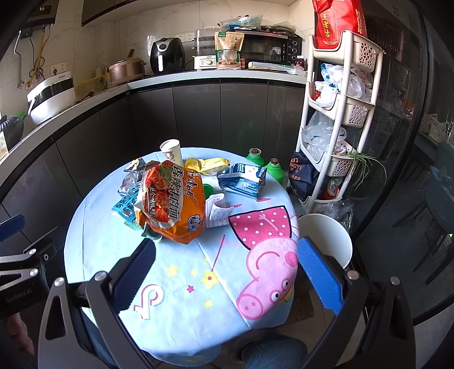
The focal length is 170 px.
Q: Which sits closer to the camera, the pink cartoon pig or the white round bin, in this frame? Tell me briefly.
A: The pink cartoon pig is the nearer one.
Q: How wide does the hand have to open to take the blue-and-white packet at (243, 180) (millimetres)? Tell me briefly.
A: My estimate is 69 mm.
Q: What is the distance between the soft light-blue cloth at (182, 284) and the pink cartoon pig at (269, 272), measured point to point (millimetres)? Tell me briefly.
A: 143 mm or so.
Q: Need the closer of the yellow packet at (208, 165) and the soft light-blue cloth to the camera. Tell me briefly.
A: The soft light-blue cloth.
